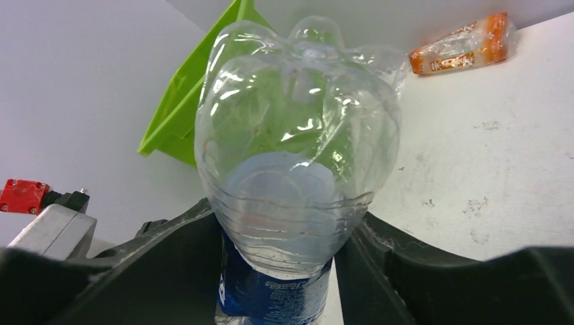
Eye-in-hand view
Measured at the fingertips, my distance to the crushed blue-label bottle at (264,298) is 2.0 inches.
